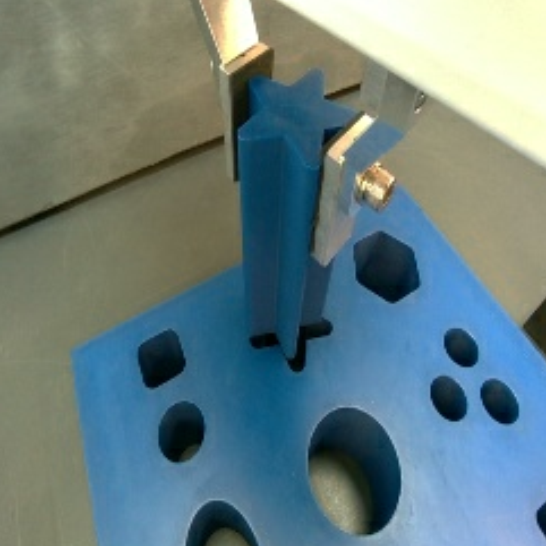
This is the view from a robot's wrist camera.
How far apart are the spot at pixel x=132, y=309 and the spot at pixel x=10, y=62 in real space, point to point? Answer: 18.1cm
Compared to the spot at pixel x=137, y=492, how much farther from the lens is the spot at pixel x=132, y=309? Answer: 10.3cm
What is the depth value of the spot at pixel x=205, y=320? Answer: 20.0cm
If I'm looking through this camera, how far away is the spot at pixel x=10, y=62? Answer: 27.4cm
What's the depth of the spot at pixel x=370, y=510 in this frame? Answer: 19.9cm
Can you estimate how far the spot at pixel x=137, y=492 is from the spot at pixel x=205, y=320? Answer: 7.3cm
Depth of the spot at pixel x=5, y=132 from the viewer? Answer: 27.7cm
